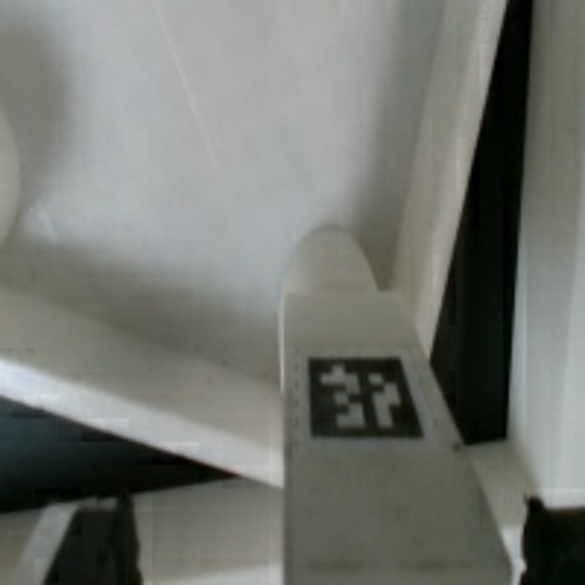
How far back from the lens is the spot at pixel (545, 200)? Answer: 14.6 cm
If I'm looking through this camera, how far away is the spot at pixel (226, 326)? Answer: 15.7 cm
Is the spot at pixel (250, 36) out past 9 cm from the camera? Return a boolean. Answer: True
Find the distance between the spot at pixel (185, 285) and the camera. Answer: 15.4 cm
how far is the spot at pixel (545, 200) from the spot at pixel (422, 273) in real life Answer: 4.6 cm
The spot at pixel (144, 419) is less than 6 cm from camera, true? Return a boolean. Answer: False
